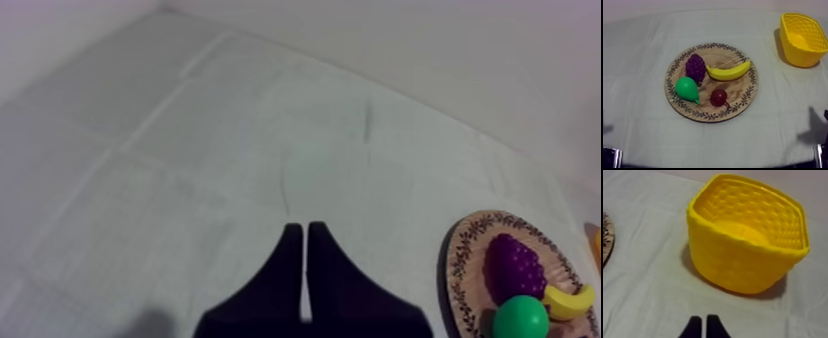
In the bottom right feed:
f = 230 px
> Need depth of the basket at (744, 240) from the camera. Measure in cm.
27.3
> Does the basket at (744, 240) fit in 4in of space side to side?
no
